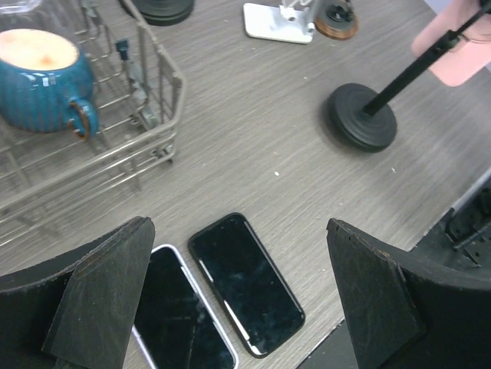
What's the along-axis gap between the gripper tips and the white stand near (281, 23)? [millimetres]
424
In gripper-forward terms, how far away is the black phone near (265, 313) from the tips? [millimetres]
21
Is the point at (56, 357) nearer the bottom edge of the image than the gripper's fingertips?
yes
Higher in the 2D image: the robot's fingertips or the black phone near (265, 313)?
the robot's fingertips
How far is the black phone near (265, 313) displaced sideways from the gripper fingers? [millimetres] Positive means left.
-24
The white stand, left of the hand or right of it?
right
